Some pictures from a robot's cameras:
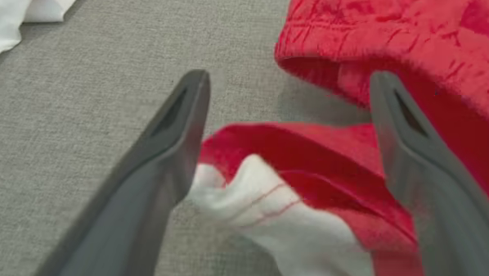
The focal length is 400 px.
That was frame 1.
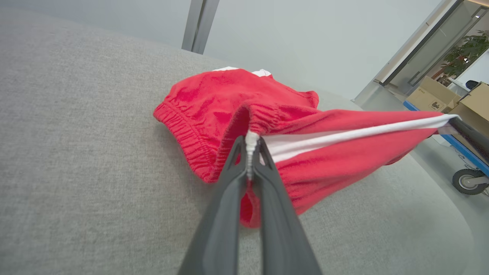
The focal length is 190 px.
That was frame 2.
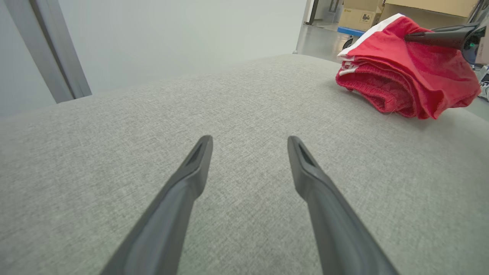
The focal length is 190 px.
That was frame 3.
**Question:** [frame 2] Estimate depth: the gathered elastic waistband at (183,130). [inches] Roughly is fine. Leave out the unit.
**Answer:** 6

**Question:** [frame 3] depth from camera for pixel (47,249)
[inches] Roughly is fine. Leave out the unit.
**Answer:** 3

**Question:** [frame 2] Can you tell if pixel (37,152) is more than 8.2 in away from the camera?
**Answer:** no

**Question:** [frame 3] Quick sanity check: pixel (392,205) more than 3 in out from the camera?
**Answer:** yes

